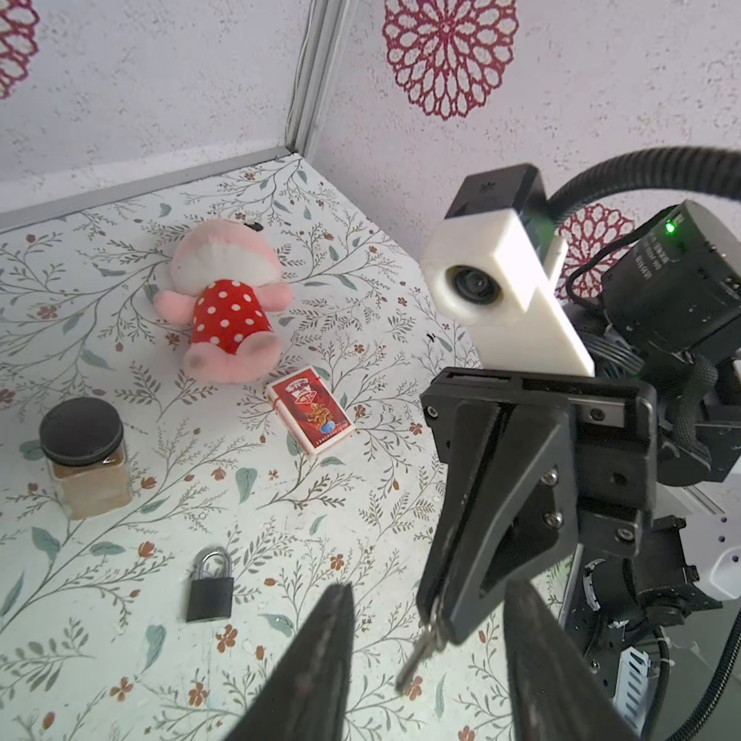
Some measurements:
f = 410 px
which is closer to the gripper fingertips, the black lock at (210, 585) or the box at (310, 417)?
black lock
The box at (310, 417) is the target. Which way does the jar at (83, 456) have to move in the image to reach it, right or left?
right
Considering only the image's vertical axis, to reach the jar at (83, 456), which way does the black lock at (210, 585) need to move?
up
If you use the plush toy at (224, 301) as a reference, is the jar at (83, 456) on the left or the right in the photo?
left
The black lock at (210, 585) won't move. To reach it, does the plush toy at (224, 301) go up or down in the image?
down
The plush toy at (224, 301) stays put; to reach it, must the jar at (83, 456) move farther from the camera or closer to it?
farther
